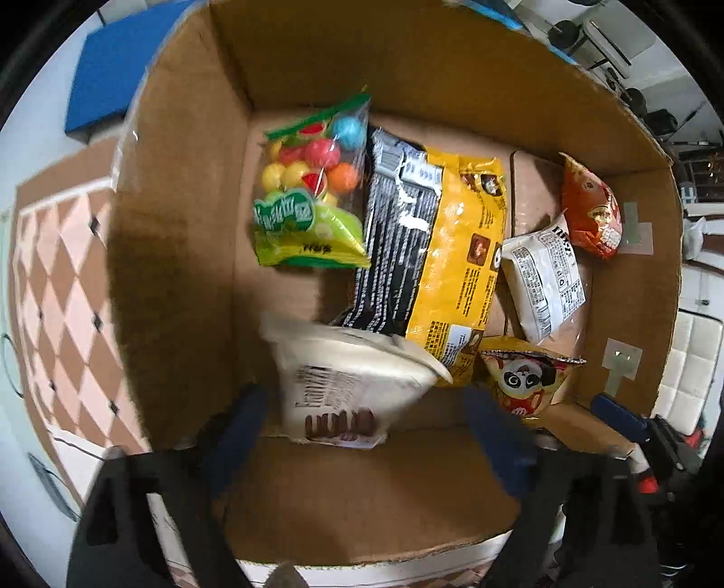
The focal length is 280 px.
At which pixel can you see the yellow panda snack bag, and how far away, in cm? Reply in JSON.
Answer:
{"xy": [525, 385], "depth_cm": 15.7}

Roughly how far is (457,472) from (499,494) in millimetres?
34

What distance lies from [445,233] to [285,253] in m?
0.088

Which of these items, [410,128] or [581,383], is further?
[581,383]

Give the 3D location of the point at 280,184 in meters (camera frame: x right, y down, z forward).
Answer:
(-0.043, -0.063, 0.129)

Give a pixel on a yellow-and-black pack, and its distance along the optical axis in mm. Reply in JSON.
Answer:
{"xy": [435, 244], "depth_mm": 142}

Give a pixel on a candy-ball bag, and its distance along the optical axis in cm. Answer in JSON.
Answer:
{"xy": [308, 190], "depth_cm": 12.2}

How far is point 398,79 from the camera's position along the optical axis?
116 mm

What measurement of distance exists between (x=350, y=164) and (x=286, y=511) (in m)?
0.180

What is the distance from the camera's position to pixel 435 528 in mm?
106

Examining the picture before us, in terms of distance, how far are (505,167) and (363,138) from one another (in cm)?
12.8

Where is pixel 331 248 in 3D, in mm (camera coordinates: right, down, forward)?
(-16, -28, 133)

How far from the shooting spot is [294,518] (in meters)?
0.109

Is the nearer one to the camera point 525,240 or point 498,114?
point 498,114

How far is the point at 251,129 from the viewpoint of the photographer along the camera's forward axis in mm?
141

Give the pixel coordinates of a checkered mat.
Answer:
(54,280)

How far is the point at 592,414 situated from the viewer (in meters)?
0.190

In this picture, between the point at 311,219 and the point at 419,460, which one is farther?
the point at 419,460

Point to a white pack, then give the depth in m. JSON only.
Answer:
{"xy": [547, 280], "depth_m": 0.176}

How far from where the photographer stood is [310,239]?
0.132m

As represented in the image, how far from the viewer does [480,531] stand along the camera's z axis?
9.9 centimetres

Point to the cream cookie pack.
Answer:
[343,385]

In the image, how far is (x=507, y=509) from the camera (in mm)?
111
